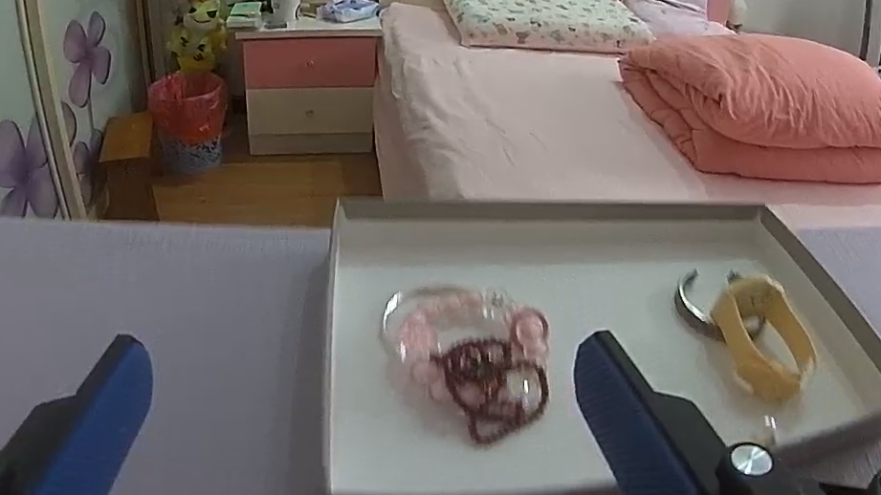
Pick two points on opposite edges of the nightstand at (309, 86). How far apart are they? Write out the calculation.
Actual size: about 46.0 cm
Endpoints: (308, 18), (311, 153)
Apparent size = sqrt((311 - 308)^2 + (153 - 18)^2) = 135 px
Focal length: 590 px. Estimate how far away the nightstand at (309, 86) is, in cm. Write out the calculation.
Depth = focal length * actual size / apparent size = 590 * 46.0 / 135 = 201.0 cm
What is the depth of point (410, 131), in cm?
133.8
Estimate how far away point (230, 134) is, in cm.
208.7
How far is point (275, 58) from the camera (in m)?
1.851
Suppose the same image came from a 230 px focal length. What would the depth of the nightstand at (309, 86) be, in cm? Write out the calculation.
Depth = focal length * actual size / apparent size = 230 * 46.0 / 135 = 78.4 cm
